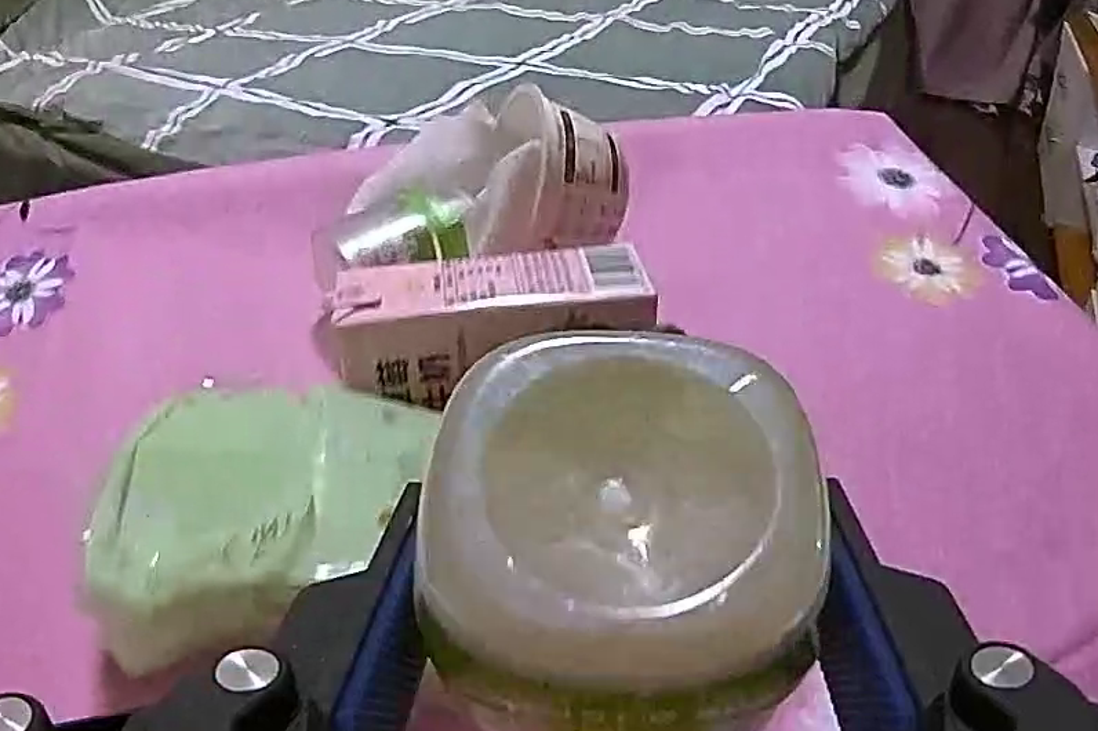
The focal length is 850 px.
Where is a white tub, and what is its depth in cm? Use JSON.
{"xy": [571, 173], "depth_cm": 37.4}
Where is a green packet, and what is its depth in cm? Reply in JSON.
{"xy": [220, 511], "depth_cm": 21.5}
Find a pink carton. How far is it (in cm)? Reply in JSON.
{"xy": [495, 311], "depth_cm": 30.8}
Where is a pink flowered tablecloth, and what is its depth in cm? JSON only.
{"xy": [964, 414], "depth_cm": 33.4}
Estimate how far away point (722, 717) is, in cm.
8.9
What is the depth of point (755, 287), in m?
0.411
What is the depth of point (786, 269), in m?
0.425
